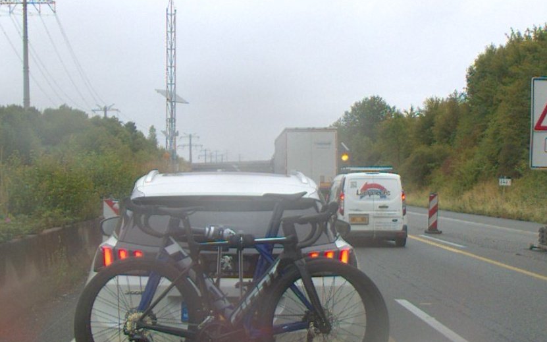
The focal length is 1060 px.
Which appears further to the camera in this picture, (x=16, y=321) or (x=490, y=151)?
(x=490, y=151)

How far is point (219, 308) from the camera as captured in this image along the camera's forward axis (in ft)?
20.1

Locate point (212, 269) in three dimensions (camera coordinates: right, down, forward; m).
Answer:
(-0.35, 0.53, 6.08)

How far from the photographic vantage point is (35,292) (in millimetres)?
12960

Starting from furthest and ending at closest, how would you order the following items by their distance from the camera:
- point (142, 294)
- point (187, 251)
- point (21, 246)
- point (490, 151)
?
point (490, 151), point (21, 246), point (142, 294), point (187, 251)

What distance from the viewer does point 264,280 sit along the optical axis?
581cm

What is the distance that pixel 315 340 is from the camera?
5986 mm

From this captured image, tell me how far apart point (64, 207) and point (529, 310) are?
26.1 ft

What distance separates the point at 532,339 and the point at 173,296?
18.4 ft

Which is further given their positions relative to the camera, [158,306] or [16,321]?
[16,321]

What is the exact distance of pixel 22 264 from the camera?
41.4 feet

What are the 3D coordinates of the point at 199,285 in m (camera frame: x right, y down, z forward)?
(-0.43, 0.62, 6.06)

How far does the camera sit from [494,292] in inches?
591

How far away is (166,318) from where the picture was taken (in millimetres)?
6105

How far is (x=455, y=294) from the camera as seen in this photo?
14.7 m

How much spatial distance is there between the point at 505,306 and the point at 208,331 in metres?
8.67

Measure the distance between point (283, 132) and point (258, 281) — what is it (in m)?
46.0

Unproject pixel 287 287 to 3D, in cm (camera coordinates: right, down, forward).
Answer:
(7, 58, 550)

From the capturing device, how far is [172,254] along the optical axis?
5.67 m

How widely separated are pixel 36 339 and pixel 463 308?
17.9 feet

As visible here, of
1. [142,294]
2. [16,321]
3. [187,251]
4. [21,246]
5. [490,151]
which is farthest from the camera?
[490,151]

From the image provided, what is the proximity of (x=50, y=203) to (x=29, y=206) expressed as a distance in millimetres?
584
